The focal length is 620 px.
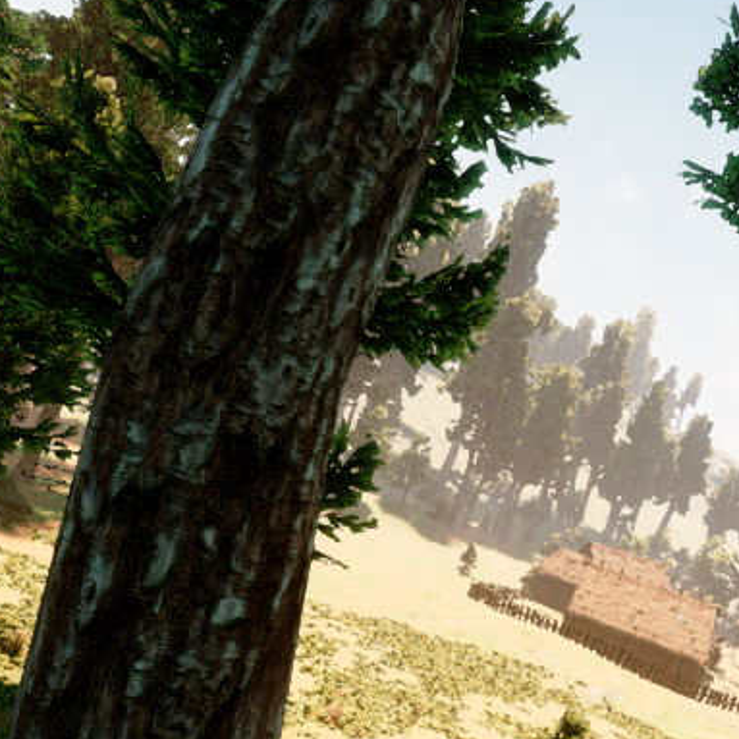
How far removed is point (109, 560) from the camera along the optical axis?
2417 millimetres

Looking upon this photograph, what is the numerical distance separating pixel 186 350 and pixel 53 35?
39189 mm

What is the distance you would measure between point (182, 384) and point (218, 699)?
1246 millimetres

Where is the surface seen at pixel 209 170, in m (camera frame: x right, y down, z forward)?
(-0.62, -0.78, 2.82)

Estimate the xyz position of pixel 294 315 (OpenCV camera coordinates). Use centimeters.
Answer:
(-29, -20, 271)

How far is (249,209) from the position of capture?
271 cm

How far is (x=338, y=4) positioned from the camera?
9.76ft

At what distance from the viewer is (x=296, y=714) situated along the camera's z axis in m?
19.9

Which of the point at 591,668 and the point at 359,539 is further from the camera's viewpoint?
the point at 359,539

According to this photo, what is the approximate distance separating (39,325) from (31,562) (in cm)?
1611

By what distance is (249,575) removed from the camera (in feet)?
8.25

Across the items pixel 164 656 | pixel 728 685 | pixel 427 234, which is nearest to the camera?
pixel 164 656

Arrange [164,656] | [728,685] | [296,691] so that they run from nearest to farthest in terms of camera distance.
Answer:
[164,656]
[296,691]
[728,685]

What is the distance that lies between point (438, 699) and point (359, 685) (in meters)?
3.96

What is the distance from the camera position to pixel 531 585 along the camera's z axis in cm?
6572

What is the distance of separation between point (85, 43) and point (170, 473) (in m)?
37.6

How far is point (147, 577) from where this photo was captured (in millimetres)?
2388

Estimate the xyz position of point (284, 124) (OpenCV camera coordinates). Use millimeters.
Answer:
(-317, -971, 2803)

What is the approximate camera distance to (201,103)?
44.9 ft

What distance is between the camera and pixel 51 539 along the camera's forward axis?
1319 inches

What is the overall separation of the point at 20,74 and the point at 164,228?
119ft

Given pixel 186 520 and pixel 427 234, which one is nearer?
pixel 186 520

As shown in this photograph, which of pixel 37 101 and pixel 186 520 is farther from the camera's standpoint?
pixel 37 101
